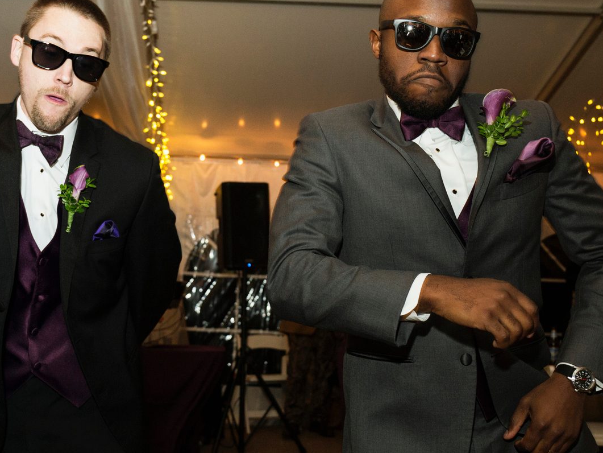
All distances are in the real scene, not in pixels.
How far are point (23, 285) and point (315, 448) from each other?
5.66 metres

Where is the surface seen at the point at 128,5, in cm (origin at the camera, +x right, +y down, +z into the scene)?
(-113, -144, 525)

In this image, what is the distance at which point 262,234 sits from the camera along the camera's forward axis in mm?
7004

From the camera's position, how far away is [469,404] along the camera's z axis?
1.63 m

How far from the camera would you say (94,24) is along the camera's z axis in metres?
2.04

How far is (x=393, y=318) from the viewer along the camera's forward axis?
1379 millimetres

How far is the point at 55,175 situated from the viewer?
204 centimetres

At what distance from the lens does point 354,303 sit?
1401mm

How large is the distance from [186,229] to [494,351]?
22.4 feet

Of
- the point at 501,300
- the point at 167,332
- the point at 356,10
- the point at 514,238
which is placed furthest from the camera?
the point at 167,332

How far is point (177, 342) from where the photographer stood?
7.66 meters

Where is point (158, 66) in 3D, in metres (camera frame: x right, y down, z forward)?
(-1.18, -1.32, 6.62)

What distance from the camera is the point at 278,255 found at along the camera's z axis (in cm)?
156

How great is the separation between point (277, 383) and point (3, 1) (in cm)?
448

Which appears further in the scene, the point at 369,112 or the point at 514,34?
the point at 514,34

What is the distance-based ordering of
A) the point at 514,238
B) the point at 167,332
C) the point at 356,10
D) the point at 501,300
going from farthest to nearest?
the point at 167,332, the point at 356,10, the point at 514,238, the point at 501,300

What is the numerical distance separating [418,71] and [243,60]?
510 centimetres

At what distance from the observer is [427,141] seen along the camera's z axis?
1.82 meters

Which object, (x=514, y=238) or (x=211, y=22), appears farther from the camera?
(x=211, y=22)

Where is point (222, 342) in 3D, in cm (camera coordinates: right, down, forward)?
(-83, 121, 836)

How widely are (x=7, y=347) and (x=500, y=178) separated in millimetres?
1208

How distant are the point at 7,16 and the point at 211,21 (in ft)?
5.09

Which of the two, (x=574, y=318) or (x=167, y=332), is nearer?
(x=574, y=318)
